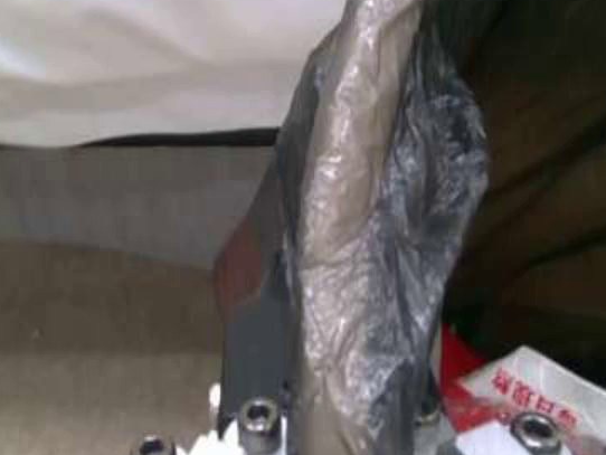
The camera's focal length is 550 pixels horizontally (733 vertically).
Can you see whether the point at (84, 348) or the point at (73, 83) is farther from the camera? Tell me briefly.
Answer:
That would be the point at (84, 348).
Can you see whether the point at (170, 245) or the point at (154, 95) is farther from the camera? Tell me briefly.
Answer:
That would be the point at (170, 245).
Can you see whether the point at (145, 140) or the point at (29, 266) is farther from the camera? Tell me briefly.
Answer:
That would be the point at (29, 266).
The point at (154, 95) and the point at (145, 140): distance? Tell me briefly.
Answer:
Estimated: 9.0 cm.
